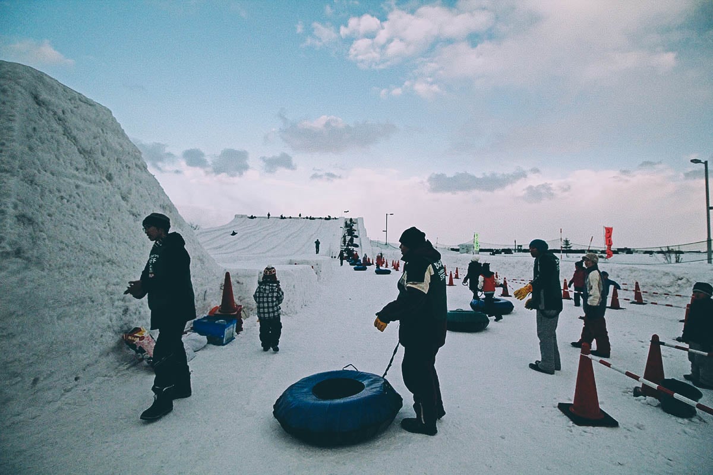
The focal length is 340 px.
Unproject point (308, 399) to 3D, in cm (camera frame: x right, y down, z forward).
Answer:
(-49, 165, 349)

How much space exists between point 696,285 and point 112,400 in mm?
7861

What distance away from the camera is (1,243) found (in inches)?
146

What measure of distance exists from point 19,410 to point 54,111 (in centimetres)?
395

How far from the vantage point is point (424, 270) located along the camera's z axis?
3.43m

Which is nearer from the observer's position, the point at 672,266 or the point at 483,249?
the point at 672,266

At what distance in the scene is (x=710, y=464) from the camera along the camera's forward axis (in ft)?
9.91

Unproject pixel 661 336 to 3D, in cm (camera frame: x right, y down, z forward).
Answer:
(686, 224, 771)

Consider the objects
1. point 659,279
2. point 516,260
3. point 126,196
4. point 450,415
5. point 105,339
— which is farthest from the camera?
point 516,260

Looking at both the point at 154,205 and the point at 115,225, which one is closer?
the point at 115,225

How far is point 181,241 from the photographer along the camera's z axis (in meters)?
4.06

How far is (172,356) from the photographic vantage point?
3973 millimetres

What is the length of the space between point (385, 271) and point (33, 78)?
818 inches

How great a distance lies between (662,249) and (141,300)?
32.7 metres

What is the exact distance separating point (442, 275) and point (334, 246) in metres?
36.3

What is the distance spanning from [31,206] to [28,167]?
510 millimetres

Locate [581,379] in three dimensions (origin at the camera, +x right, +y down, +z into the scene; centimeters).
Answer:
(254, 160, 385)

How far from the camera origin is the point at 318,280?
1636cm

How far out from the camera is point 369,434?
129 inches

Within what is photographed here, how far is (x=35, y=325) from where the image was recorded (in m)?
3.86

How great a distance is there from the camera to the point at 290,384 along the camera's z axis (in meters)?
4.85

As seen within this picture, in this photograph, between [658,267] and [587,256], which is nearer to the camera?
[587,256]

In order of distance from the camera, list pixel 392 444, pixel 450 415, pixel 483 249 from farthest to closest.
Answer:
pixel 483 249, pixel 450 415, pixel 392 444
